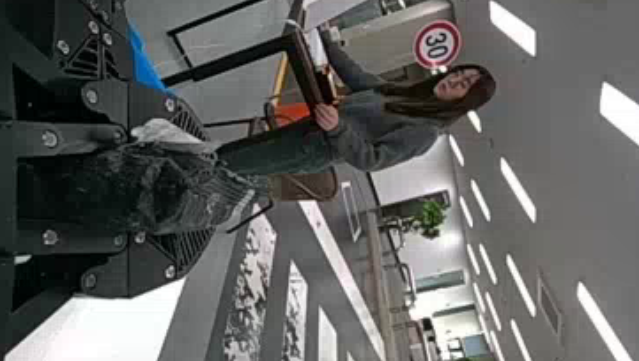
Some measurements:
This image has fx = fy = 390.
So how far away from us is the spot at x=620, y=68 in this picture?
2598 mm or so.
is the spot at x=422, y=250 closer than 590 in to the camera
yes
